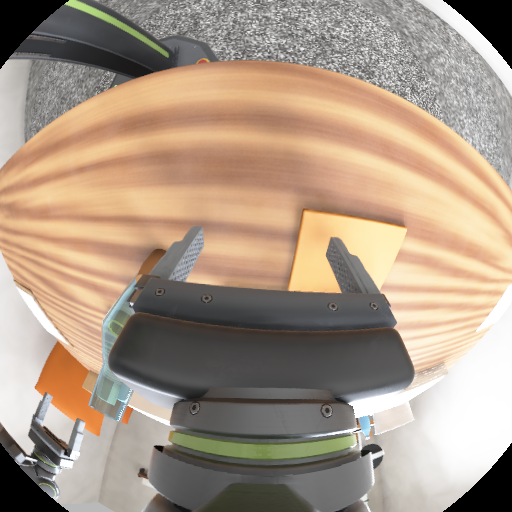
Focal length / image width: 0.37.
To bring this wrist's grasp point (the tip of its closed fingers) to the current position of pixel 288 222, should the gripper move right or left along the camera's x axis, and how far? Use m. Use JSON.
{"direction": "right", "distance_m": 0.022}

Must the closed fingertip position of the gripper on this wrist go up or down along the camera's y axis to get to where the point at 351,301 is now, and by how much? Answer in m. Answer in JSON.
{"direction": "down", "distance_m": 0.033}

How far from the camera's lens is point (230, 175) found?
0.522ft

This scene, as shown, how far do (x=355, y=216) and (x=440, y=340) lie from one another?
0.55 meters

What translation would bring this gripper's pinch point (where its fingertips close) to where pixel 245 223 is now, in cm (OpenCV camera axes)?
(-1.9, -1.9, 2.1)

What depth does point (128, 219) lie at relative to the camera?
185 millimetres

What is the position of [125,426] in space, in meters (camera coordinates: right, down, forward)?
(-2.252, 2.942, 1.772)

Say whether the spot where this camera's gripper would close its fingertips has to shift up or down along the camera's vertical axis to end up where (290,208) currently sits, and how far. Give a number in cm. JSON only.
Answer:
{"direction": "up", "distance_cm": 3.1}

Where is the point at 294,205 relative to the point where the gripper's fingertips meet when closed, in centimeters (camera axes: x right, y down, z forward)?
(2.7, -3.4, 0.8)

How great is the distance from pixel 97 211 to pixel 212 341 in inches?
9.45

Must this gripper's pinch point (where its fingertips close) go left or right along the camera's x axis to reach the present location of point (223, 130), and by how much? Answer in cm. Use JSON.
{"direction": "left", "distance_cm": 3.7}

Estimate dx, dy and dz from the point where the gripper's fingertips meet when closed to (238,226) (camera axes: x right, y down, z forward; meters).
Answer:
(-0.026, -0.016, 0.023)

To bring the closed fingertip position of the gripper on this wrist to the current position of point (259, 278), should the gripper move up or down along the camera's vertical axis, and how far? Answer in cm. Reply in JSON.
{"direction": "down", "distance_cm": 3.9}

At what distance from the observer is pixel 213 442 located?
26 millimetres

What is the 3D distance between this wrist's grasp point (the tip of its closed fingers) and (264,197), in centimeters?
4.1

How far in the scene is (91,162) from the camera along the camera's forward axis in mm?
145

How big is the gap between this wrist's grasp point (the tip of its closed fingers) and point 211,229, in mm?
62

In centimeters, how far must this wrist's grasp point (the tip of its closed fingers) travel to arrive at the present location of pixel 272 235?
2.8

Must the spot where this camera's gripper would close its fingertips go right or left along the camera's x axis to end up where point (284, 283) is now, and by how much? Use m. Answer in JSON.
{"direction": "right", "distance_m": 0.025}

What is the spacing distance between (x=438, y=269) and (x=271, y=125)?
30.9 cm
